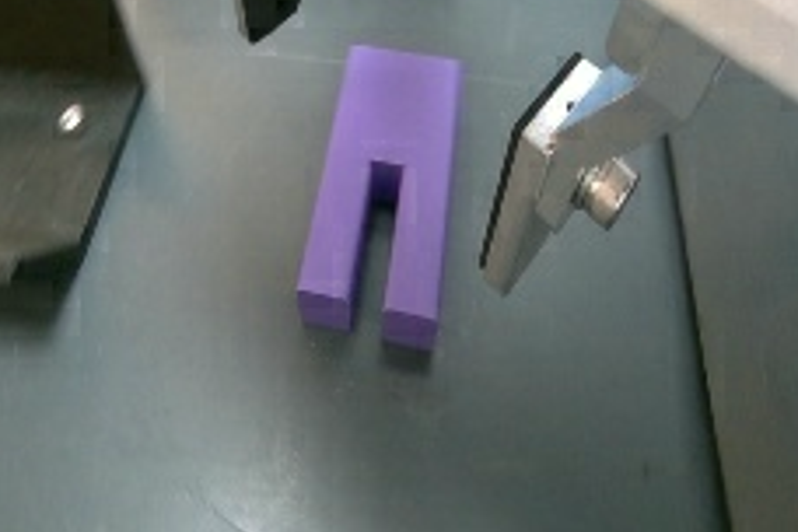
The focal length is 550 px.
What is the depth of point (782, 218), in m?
0.192
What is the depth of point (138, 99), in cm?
26.8
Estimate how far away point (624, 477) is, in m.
0.188
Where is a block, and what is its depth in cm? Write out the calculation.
Location: (397, 113)
Endpoints: (319, 186), (447, 205)
Size in pixels = sqrt((447 - 319)^2 + (205 - 186)^2) = 129 px
Physical size: about 5.1 cm
Distance = focal length * physical size / size in pixels = 550 * 5.1 / 129 = 21.7 cm
